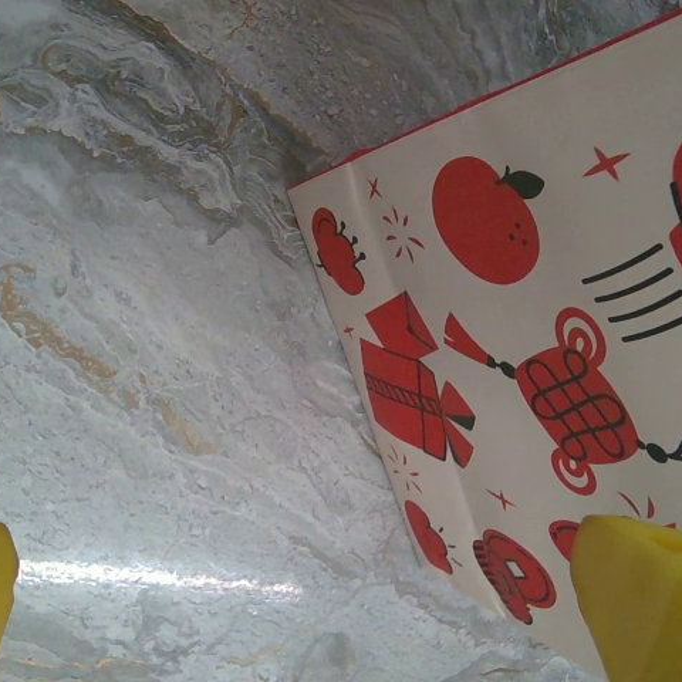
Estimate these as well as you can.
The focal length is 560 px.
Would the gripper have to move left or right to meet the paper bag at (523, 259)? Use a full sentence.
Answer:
The lateral correction needed for the paper bag at (523, 259) is to the right.
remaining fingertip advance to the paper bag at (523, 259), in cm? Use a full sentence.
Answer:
The approach-axis offset between the TCP and the paper bag at (523, 259) is 7.6 centimetres.
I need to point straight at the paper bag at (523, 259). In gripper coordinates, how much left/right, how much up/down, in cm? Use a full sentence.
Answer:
Aligning the claw with the paper bag at (523, 259) in the end effector's frame takes 6.2 centimetres to the right and 2.7 centimetres up.
